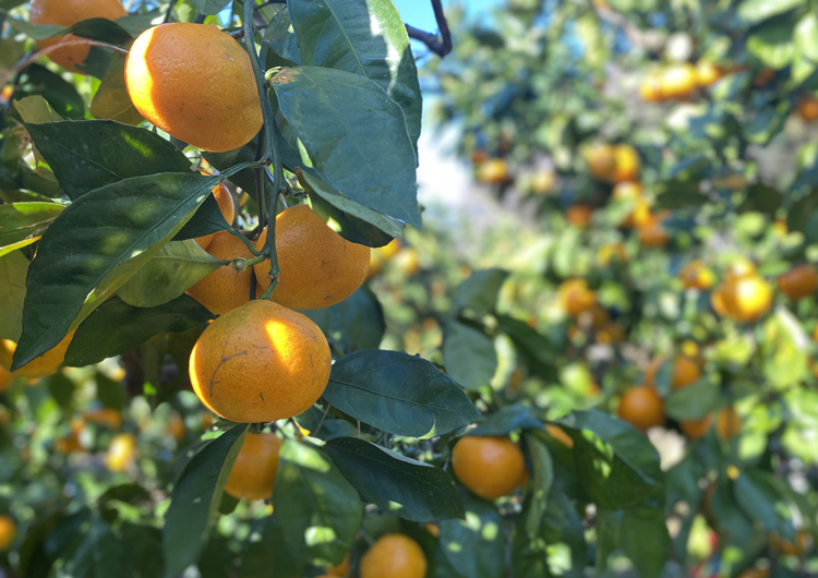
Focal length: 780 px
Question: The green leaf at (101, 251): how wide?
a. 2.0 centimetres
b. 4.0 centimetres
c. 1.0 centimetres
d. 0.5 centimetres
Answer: b

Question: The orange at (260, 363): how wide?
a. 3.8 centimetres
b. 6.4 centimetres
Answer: b

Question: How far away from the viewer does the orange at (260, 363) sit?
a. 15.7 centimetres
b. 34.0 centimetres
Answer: b

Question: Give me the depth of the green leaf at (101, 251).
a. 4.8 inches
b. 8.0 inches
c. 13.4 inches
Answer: c

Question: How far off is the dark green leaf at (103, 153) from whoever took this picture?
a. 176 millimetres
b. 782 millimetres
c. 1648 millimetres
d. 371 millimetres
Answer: d

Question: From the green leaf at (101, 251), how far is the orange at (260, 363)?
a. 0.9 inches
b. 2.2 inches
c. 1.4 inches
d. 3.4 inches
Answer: d

